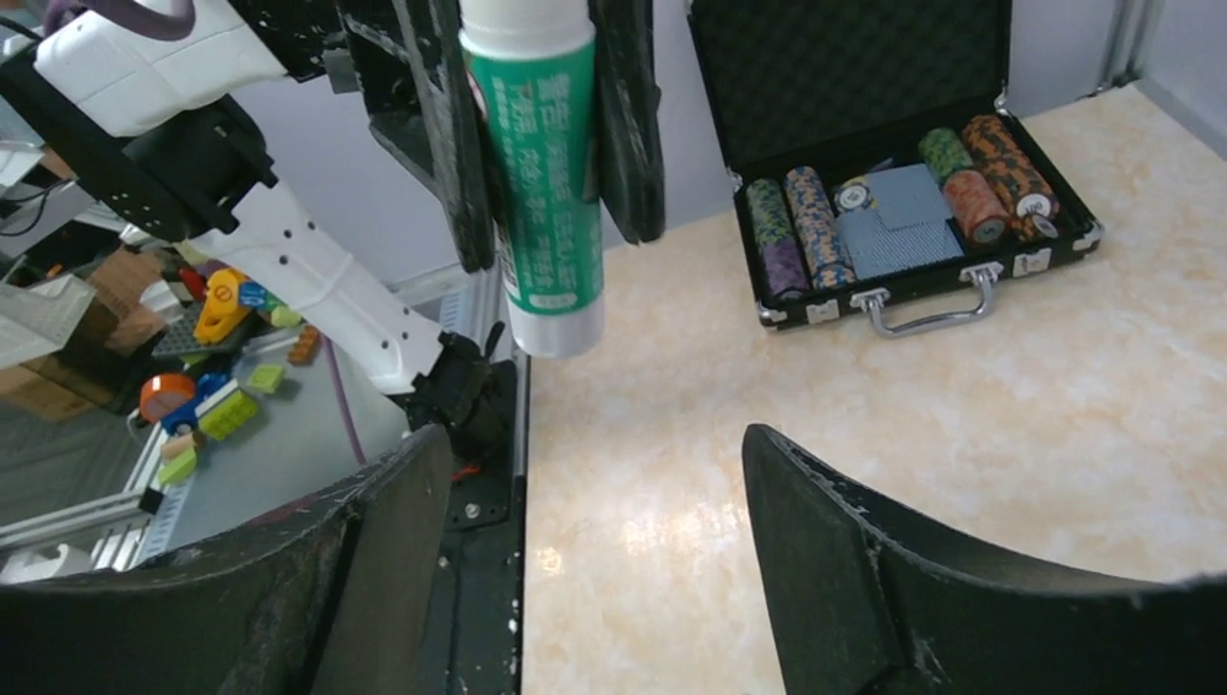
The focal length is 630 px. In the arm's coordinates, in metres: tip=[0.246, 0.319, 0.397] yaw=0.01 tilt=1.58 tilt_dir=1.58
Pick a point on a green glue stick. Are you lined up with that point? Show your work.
Green glue stick: at (525, 36)
Going straight down, the gripper lands at: (597, 438)
Offset right in the picture ≈ 0.019 m, ignoring height (the point only appears left of the landing spot because of the viewpoint)
Offset up in the picture ≈ 0.005 m
Picture right, in the arm's axes = (cos(yaw), sin(yaw)) = (cos(0.01), sin(0.01)) = (1.000, 0.010)
Picture up, in the arm's axes = (-sin(yaw), cos(yaw)) = (-0.010, 1.000)
Move = offset right × picture right + offset up × picture up = 0.019 × (1.000, 0.010) + 0.005 × (-0.010, 1.000) = (0.019, 0.005) m
Goal = tip + move = (0.246, 0.319) + (0.019, 0.005) = (0.265, 0.324) m
Length of the move = √(0.019² + 0.005²) = 0.01965 m
Lined up (within 0.02 m)? 0.01965 < 0.02, so yes
